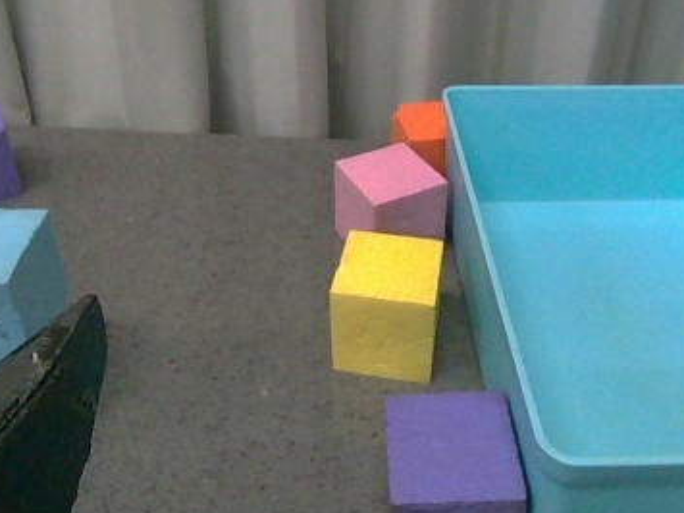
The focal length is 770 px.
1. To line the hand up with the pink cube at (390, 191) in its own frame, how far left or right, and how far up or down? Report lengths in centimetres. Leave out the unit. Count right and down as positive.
(2.3, 21.5)
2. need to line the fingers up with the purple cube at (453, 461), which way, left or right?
right
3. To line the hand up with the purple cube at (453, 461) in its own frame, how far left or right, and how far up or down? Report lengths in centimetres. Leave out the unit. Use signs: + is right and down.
(4.1, 22.1)
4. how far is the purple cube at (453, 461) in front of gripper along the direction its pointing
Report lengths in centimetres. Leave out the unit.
14.7
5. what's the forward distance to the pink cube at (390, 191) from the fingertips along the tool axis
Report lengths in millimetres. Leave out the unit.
353
